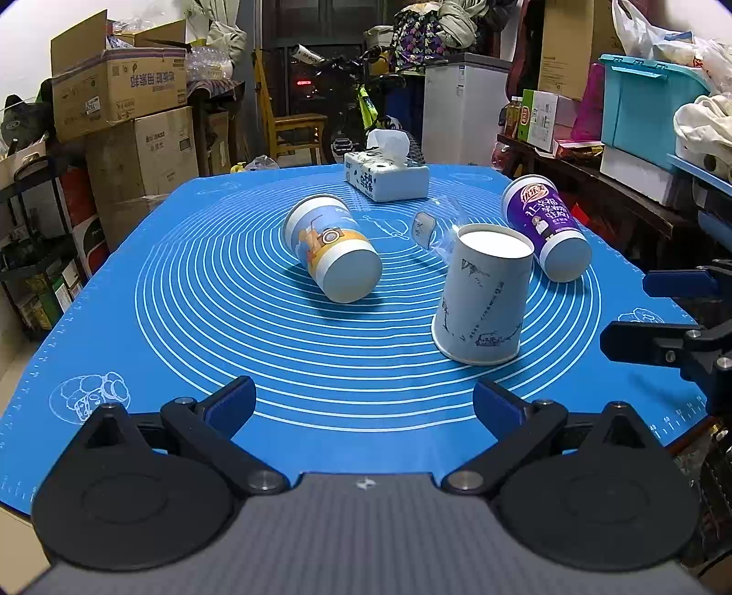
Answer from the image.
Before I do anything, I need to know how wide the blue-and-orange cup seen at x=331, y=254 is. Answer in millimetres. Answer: 52 millimetres.
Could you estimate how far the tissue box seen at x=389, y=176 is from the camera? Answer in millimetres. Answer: 446 millimetres.
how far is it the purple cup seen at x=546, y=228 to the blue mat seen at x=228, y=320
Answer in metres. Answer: 0.295 metres.
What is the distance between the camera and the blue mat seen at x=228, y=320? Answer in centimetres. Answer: 25.1 centimetres.
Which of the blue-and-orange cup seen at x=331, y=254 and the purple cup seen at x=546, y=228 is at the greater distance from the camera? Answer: The purple cup.
